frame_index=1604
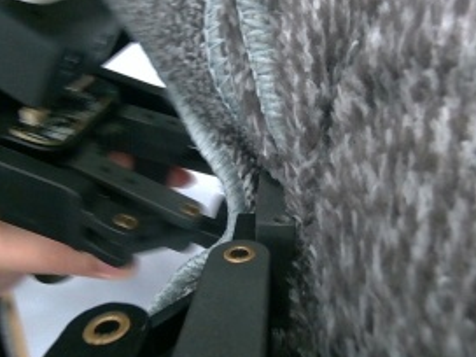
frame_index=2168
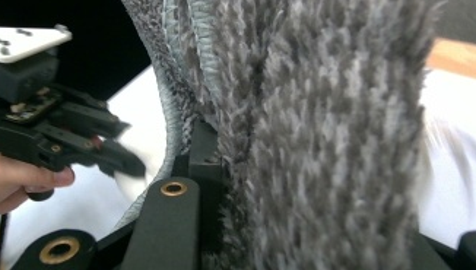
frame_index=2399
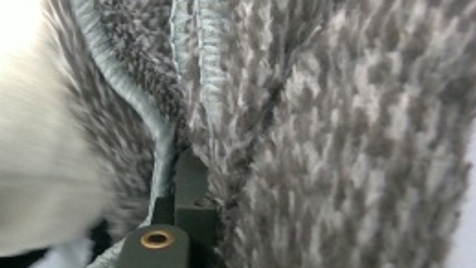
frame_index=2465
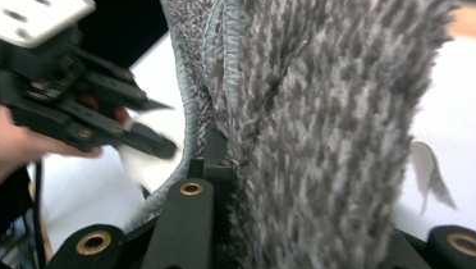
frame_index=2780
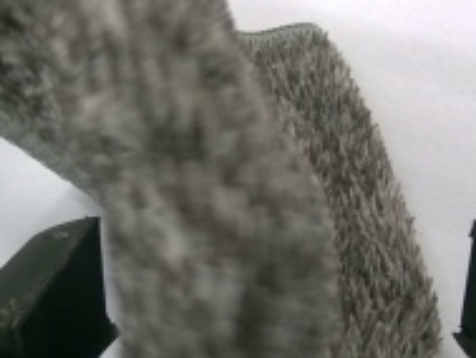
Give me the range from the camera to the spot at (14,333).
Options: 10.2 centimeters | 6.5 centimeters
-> 6.5 centimeters
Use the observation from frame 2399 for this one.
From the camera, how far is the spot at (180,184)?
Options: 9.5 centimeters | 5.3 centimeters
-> 9.5 centimeters
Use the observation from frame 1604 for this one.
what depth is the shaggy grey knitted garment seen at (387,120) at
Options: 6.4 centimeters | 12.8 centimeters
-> 6.4 centimeters
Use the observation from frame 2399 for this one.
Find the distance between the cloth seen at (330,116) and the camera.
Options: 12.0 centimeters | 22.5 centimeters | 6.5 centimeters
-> 6.5 centimeters
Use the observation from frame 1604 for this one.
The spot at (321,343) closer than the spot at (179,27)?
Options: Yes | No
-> Yes
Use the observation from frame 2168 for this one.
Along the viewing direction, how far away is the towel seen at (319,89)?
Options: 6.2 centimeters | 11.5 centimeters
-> 6.2 centimeters
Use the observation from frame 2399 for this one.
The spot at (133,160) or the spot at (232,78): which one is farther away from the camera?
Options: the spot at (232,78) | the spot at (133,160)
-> the spot at (133,160)
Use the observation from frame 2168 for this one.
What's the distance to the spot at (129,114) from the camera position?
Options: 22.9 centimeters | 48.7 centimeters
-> 48.7 centimeters
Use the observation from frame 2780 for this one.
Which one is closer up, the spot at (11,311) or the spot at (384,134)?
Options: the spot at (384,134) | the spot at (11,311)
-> the spot at (11,311)
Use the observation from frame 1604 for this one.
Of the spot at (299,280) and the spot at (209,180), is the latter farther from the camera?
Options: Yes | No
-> Yes
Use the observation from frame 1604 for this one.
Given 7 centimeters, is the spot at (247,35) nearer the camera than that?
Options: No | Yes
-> No
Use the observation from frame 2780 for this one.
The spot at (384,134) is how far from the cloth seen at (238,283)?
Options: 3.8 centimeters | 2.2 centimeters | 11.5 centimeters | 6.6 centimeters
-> 11.5 centimeters
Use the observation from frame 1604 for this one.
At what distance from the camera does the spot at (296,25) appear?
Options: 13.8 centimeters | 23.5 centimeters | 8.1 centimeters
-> 8.1 centimeters
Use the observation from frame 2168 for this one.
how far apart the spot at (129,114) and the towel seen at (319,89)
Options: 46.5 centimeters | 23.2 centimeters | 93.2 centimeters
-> 46.5 centimeters
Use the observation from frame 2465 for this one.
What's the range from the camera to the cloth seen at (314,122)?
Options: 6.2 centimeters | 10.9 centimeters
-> 6.2 centimeters
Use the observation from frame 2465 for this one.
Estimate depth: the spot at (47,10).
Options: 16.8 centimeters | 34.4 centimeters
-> 16.8 centimeters
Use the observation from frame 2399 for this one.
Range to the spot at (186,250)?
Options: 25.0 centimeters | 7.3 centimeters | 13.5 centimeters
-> 7.3 centimeters
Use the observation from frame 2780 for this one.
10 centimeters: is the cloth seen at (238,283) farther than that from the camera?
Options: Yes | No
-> No
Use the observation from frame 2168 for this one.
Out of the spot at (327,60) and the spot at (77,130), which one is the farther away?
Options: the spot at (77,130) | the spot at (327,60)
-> the spot at (77,130)
